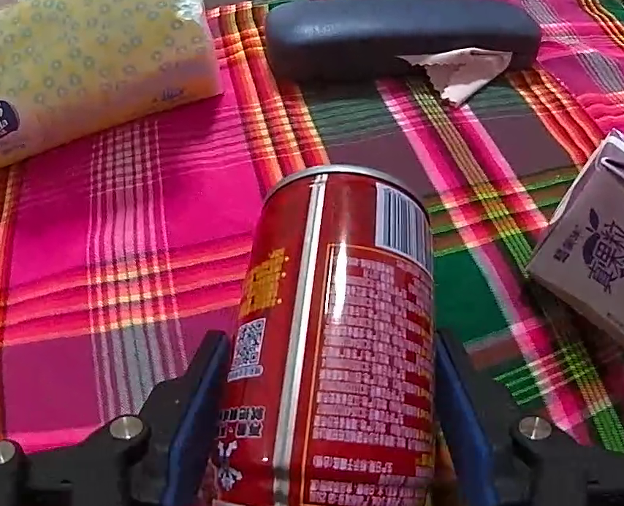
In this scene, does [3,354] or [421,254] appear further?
[3,354]

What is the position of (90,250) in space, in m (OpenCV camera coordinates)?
(-0.085, 0.000, 0.158)

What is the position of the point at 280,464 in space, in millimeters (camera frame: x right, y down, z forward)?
(-6, 39, 77)

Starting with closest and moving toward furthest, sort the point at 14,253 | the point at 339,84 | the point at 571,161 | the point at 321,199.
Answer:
the point at 321,199
the point at 14,253
the point at 571,161
the point at 339,84

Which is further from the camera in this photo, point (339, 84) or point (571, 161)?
point (339, 84)

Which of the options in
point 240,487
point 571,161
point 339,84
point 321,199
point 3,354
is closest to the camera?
point 240,487

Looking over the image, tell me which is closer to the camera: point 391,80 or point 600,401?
point 600,401

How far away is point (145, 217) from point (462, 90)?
0.154 metres

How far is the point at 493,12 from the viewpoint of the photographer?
0.660 ft

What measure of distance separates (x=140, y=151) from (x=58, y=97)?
45 mm

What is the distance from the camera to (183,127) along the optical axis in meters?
0.191

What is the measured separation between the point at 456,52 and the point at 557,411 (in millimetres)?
163

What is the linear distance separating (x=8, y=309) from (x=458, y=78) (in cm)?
22.3

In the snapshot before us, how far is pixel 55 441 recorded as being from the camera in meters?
0.121

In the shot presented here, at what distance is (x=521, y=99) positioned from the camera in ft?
0.660

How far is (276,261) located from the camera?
0.104 m

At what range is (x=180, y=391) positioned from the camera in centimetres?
9.2

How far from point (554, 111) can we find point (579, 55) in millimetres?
64

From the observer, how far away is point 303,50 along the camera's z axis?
0.190m

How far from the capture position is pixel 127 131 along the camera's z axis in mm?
190

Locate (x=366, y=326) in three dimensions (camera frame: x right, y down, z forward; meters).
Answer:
(0.011, 0.015, 0.092)

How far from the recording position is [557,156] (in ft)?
0.596
